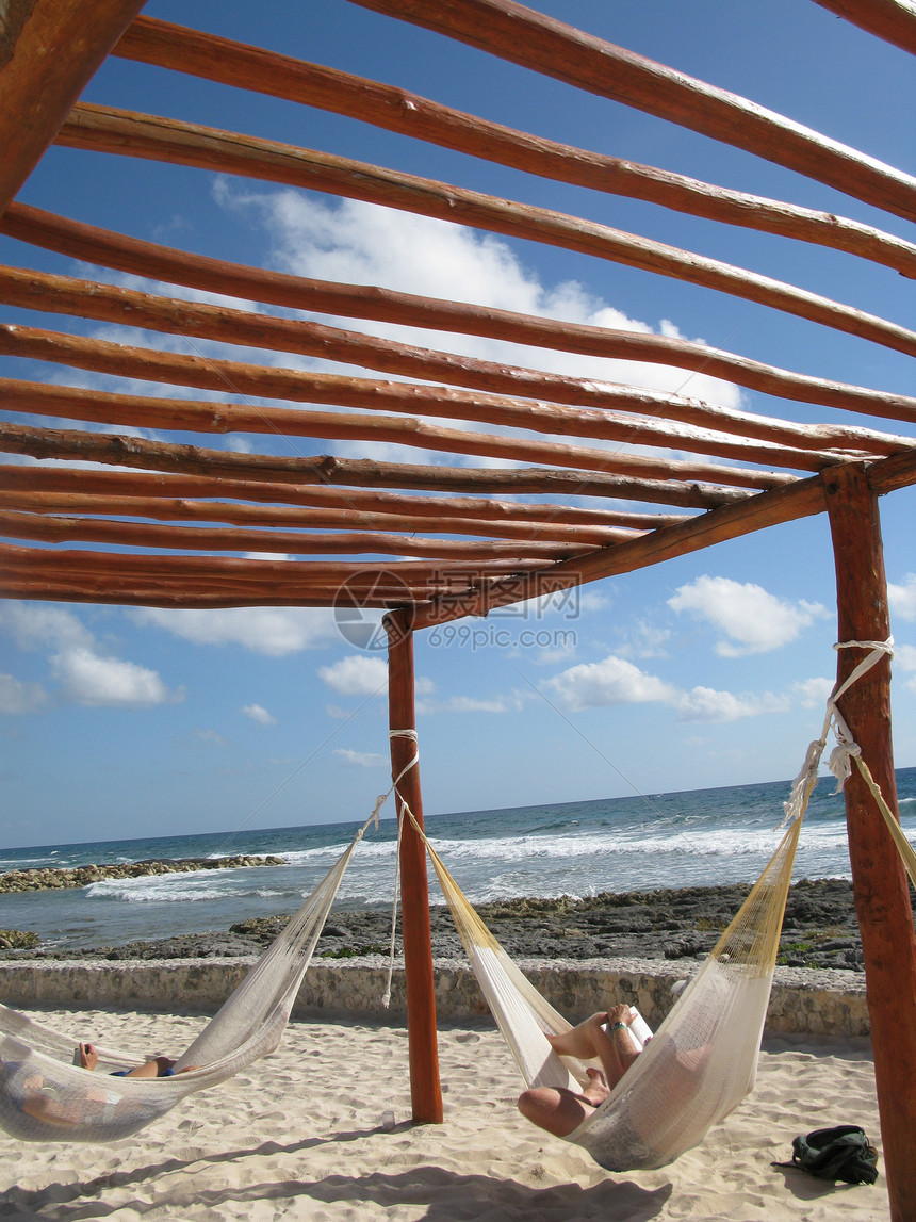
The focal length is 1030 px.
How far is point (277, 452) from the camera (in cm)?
327.3
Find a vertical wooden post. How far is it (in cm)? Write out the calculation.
Location: (414, 881)
Edge pixels: (399, 609), (429, 1123)
Apparent size = √((429 - 399)² + (1123 - 609)²) = 515 px
Real size ≈ 216.0 cm
Distance from the camera = focal length × real size / apparent size = 1030 × 216.0 / 515 = 432.0 cm
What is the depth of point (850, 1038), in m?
4.66
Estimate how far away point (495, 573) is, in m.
4.32
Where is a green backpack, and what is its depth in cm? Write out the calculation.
Location: (835, 1155)
Edge pixels: (774, 1163), (877, 1158)
Apparent size = √((877 - 774)² + (1163 - 1158)²) = 103 px
Real size ≈ 34.6 cm
Distance from the camera = focal length × real size / apparent size = 1030 × 34.6 / 103 = 346.0 cm
